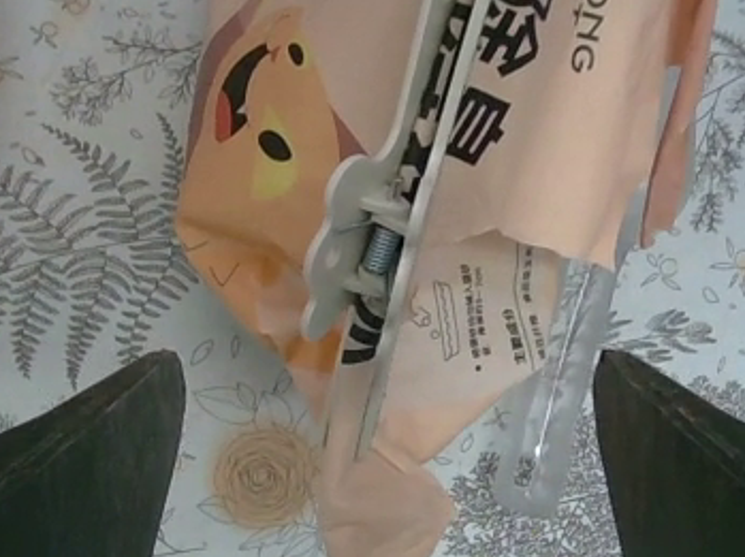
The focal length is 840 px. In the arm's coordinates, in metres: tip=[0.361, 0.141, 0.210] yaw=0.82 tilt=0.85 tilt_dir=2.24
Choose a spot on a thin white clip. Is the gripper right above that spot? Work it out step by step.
Thin white clip: at (359, 272)
Where the gripper would land: (356, 338)
Error right in the image ≈ 0.000 m
Error up in the image ≈ 0.016 m
Image right, in the arm's axes = (cos(yaw), sin(yaw)) = (cos(0.82), sin(0.82)) = (0.682, 0.731)
Image up, in the arm's axes = (-sin(yaw), cos(yaw)) = (-0.731, 0.682)
Move = error right × image right + error up × image up = 0.000 × (0.682, 0.731) + 0.016 × (-0.731, 0.682) = (-0.012, 0.011) m
Target = tip + move = (0.361, 0.141) + (-0.012, 0.011) = (0.349, 0.152) m
Distance to move = √((-0.012)² + 0.011²) = 0.016 m
Lined up (within 0.02 m)? 0.016 < 0.02, so yes
